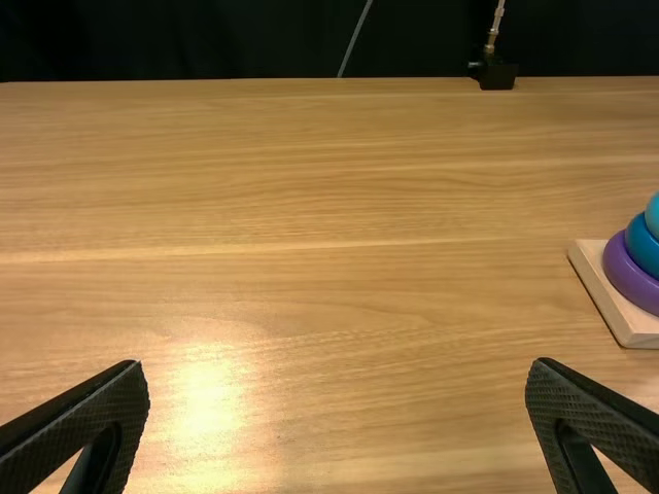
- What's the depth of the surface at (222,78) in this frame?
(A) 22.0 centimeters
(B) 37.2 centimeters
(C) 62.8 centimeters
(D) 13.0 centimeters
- C
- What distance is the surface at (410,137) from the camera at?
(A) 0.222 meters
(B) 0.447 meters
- B
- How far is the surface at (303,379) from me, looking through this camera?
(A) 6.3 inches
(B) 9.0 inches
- B
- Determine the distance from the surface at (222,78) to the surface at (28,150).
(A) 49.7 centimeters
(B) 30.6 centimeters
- B
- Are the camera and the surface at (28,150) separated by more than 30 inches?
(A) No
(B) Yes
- A
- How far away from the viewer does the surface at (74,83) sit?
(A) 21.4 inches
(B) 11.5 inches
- A
